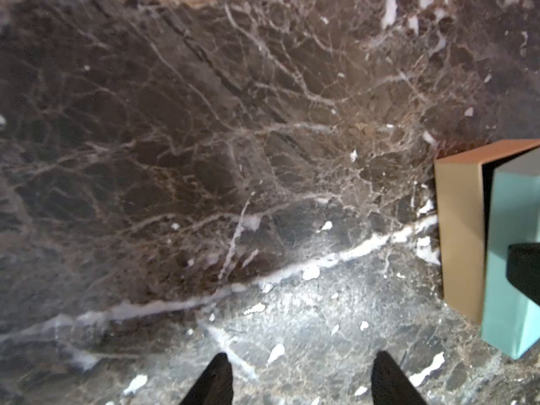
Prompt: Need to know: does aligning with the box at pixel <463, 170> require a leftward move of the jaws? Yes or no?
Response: no

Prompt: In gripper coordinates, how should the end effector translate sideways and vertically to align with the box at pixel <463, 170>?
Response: right by 2.9 inches, up by 1.5 inches

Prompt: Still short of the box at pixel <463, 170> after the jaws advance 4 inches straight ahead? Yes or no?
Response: no

